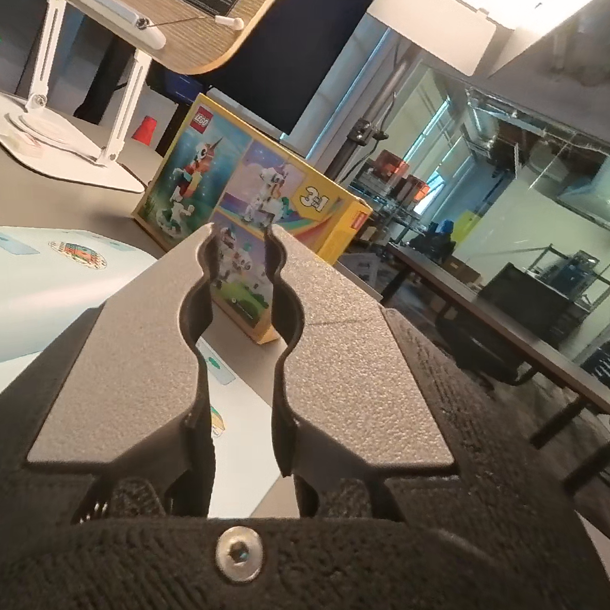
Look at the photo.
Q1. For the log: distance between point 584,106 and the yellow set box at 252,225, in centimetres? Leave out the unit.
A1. 513.8

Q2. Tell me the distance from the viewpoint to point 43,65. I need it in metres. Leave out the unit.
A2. 0.443

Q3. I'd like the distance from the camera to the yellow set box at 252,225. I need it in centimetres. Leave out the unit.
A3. 34.0

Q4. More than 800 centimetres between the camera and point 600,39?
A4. No

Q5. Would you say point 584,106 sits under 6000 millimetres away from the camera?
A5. Yes

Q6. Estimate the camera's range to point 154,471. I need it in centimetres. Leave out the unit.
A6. 6.8

